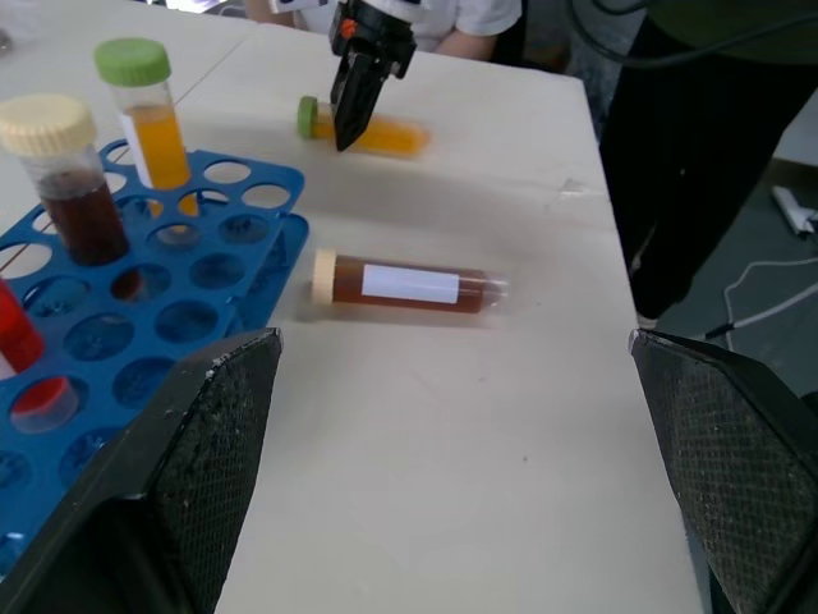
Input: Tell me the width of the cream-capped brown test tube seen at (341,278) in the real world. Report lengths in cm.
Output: approximately 2.6 cm
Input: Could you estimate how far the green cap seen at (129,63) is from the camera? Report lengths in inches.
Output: approximately 9.8 in
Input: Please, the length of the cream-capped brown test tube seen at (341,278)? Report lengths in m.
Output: approximately 0.115 m
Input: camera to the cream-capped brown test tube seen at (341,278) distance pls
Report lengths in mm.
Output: approximately 291 mm
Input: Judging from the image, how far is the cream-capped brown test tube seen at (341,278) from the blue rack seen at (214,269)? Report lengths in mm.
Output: approximately 68 mm
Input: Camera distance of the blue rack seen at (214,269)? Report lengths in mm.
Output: approximately 268 mm
